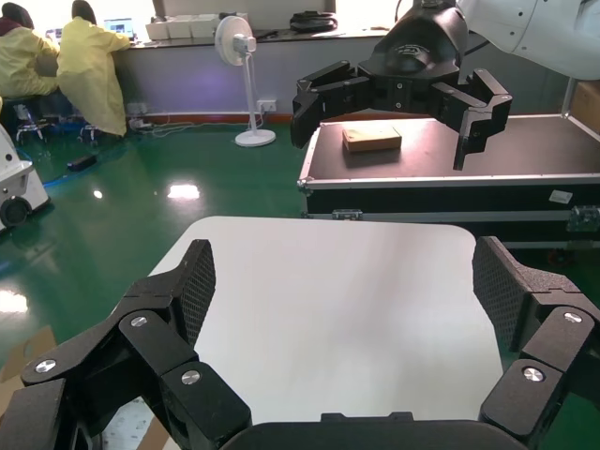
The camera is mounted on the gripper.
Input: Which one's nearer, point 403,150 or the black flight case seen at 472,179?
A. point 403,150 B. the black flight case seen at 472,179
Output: B
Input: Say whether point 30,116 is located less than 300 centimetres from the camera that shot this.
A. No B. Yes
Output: A
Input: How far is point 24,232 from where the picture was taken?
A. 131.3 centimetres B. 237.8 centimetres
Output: B
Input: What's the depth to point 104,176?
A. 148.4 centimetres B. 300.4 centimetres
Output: B
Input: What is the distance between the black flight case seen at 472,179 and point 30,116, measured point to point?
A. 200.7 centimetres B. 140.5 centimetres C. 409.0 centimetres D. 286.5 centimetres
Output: C
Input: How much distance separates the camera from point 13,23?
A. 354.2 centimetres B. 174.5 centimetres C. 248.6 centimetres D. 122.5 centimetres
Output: A
